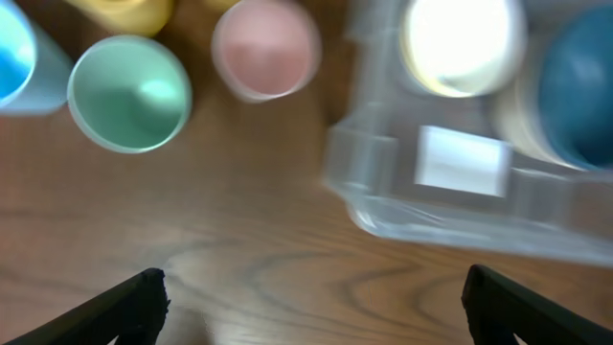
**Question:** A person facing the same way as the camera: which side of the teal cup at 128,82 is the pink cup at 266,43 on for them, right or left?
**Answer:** Right

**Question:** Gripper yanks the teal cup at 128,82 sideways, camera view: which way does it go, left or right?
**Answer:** Right

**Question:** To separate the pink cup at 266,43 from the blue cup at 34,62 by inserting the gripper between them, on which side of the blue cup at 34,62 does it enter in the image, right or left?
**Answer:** Right

